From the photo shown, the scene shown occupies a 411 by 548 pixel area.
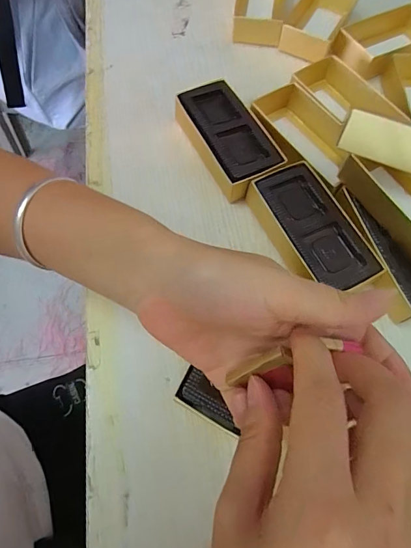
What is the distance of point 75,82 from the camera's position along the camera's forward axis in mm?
654

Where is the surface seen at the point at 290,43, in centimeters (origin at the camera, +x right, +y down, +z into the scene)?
(9.6, -26.2, 39.8)

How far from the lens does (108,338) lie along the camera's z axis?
285 millimetres

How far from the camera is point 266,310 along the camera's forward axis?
0.155 meters

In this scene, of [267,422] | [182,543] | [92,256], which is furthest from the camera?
[182,543]

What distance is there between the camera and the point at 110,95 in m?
0.381

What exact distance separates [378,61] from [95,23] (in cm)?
32.6

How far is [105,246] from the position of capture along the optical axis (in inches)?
7.39

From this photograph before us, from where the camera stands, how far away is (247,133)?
1.066ft

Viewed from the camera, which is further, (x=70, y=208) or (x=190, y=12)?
(x=190, y=12)

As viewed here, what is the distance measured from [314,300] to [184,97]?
0.862 feet

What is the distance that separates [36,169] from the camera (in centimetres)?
22.7

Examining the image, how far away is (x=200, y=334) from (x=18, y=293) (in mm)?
1017

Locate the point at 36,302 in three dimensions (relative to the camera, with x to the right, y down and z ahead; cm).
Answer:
(-47.3, 7.7, 104.9)

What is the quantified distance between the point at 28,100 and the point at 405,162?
2.197ft

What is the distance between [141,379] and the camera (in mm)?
277

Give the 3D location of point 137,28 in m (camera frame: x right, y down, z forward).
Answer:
(-0.082, -0.294, 0.416)

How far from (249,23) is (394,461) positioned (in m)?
0.431

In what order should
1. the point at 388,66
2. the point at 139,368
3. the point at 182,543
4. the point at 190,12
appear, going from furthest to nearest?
the point at 190,12 > the point at 388,66 > the point at 139,368 > the point at 182,543

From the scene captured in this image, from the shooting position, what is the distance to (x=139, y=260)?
0.573 feet

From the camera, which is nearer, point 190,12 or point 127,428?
point 127,428

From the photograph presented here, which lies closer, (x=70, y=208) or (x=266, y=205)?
(x=70, y=208)

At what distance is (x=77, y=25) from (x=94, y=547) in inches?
28.68
